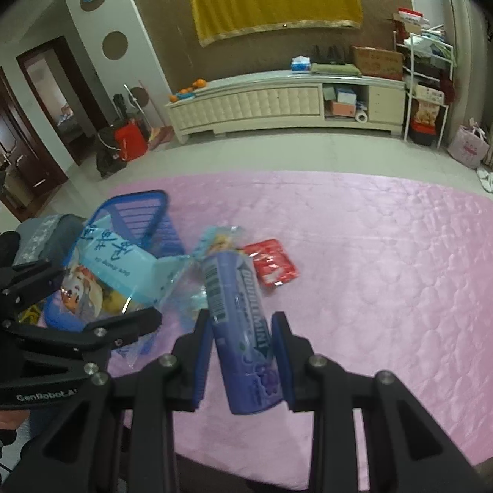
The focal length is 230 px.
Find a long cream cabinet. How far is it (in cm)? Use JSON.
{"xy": [279, 102], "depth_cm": 126.4}
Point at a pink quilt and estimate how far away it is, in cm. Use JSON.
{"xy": [393, 266], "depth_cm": 30.4}
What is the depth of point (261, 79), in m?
1.153
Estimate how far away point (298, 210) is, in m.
0.413
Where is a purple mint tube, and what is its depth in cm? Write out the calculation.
Location: (241, 322)
Edge pixels: (214, 337), (268, 325)
Apparent span = √((268 − 214)² + (337 − 325)²) = 55 px
True span ≈ 2.5 cm
Distance from the camera = focal length × true span / apparent span = 230 × 2.5 / 55 = 10.5 cm
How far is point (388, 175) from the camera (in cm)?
101.1
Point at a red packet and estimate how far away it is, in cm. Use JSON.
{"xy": [271, 264], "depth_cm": 35.4}
